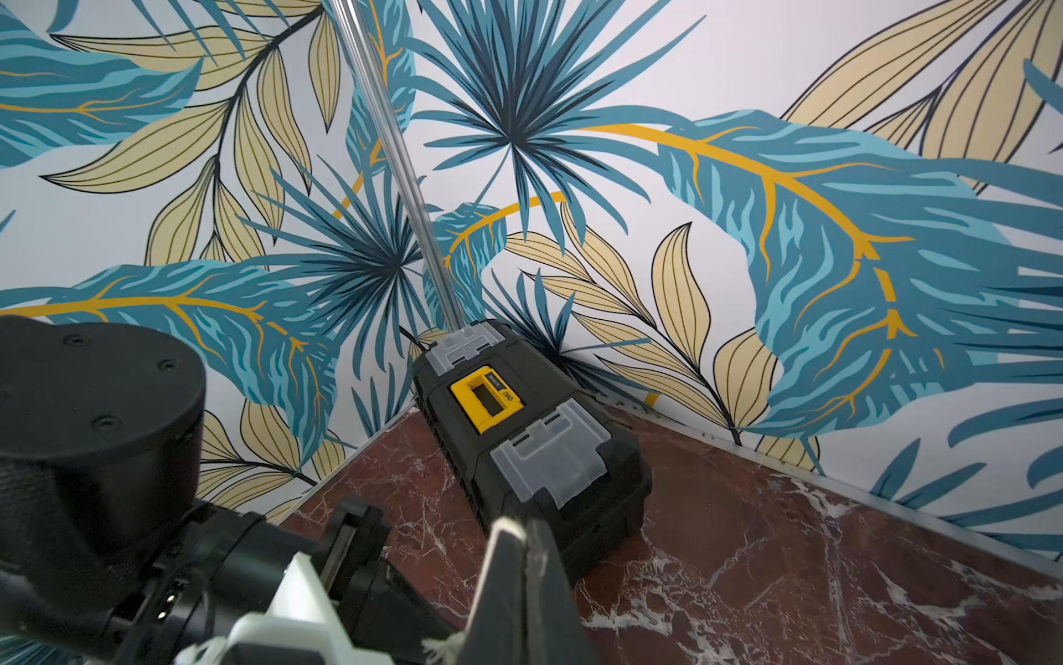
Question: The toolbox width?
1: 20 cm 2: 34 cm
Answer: 1

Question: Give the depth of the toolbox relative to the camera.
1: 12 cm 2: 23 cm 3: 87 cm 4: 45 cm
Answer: 4

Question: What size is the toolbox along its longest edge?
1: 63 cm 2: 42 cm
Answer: 2

